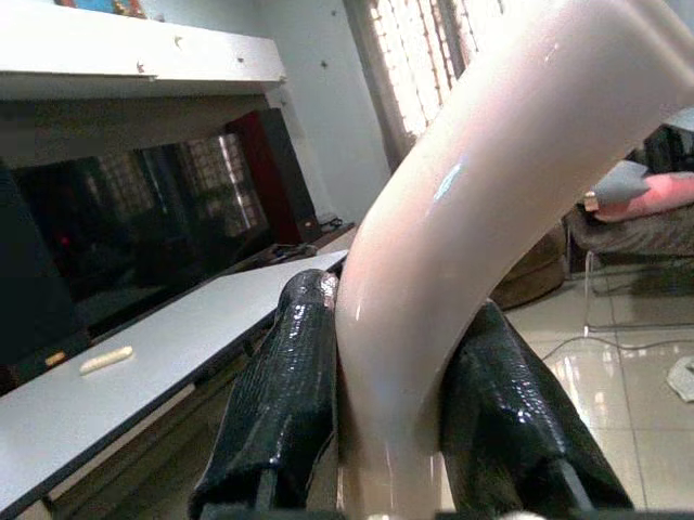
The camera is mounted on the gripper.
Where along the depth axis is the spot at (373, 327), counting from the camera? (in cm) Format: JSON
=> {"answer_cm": 6.6}
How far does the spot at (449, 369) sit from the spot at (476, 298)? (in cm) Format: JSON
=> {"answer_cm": 1.2}
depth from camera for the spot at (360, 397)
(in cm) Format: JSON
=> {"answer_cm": 7.1}
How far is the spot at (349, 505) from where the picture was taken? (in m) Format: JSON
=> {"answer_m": 0.075}
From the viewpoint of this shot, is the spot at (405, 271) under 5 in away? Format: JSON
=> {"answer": true}
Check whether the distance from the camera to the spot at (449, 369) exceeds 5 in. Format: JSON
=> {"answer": false}
